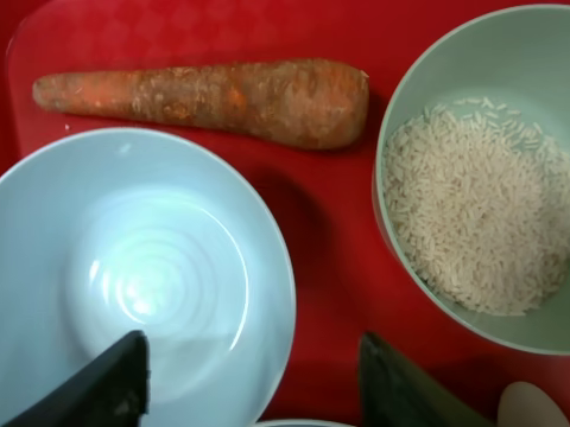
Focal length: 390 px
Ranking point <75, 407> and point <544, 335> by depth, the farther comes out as point <544, 335>.
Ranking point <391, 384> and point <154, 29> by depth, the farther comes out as point <154, 29>.
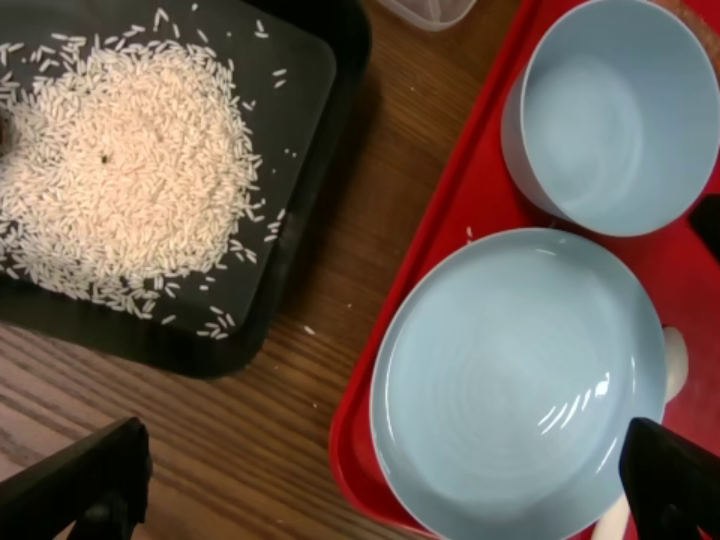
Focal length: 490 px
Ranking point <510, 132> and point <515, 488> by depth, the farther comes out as point <515, 488>.
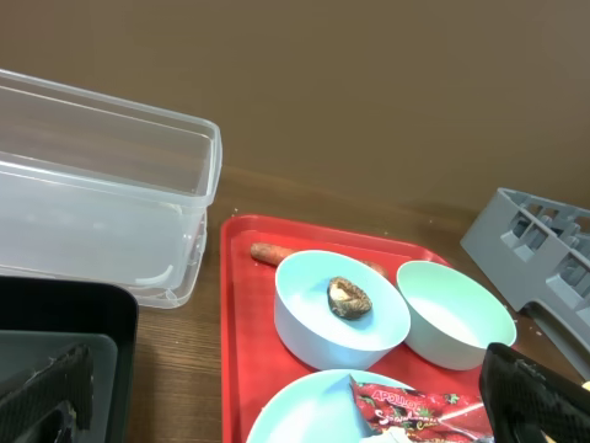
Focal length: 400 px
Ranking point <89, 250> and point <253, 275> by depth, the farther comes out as point <253, 275>.
